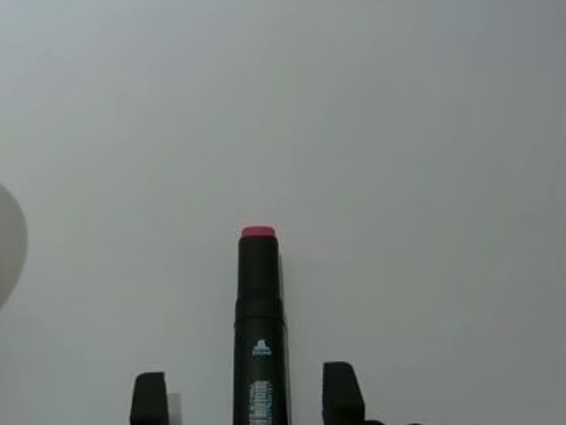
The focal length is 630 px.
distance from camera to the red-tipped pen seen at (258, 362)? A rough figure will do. 18 cm
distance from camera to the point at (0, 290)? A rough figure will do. 21 cm
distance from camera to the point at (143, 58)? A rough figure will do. 29 cm
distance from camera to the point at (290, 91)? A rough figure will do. 28 cm
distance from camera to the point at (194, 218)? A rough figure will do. 23 cm
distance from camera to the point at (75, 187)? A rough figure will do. 24 cm
